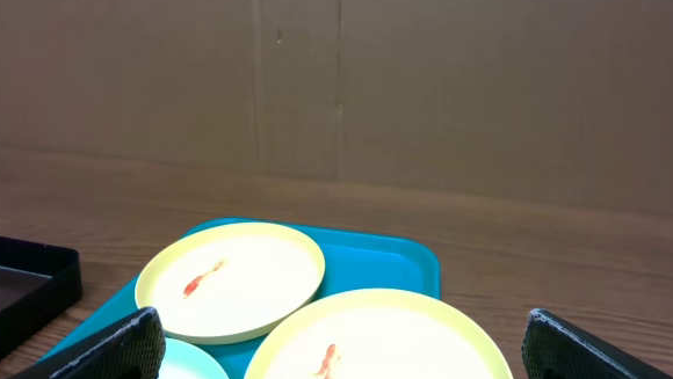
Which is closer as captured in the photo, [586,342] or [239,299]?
[586,342]

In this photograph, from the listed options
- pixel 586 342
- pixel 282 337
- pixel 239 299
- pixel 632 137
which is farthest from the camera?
pixel 632 137

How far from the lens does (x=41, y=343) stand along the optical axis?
0.327 m

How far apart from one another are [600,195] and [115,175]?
2.647ft

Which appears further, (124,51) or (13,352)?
(124,51)

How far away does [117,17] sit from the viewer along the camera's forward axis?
2.166 feet

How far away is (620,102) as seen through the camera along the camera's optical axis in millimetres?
504

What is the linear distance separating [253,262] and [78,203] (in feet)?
1.130

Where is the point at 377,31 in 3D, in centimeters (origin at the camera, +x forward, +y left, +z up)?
(55.6, -6.1, 23.4)

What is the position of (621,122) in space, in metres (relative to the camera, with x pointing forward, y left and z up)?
(0.512, -0.395, 0.093)

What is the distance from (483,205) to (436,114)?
156 millimetres

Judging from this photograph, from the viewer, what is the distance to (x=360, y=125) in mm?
615

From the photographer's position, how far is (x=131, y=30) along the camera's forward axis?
662 mm

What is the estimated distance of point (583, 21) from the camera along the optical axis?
48.2 cm

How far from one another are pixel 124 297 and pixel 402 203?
0.381m

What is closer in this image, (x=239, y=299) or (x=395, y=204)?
(x=239, y=299)

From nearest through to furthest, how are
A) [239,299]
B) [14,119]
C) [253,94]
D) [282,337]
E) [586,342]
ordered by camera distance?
[586,342] → [282,337] → [239,299] → [253,94] → [14,119]

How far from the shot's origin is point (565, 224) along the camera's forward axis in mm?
517

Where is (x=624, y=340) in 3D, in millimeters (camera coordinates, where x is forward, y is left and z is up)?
(325, -255, -133)

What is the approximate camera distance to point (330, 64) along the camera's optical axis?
59.2 cm

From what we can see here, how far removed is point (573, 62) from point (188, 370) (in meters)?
0.577

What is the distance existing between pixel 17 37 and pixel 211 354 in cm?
79.0

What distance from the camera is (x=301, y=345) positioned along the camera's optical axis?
309mm
